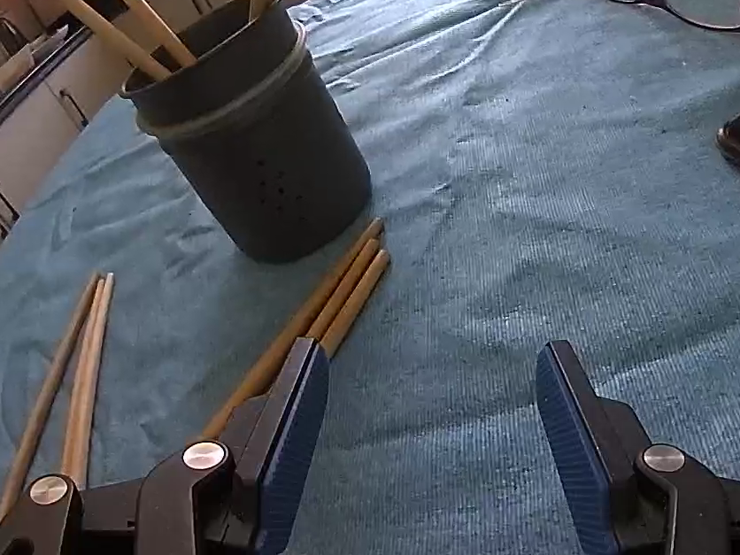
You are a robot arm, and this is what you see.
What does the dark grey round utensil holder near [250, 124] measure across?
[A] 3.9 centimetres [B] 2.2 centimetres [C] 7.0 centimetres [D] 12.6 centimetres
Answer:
[C] 7.0 centimetres
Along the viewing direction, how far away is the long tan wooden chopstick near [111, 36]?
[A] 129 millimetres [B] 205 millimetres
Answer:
[B] 205 millimetres
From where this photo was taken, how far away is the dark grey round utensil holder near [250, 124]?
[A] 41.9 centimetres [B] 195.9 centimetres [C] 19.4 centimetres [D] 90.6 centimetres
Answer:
[C] 19.4 centimetres
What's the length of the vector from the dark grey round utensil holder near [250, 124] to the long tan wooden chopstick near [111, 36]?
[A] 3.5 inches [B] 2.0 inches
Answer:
[A] 3.5 inches
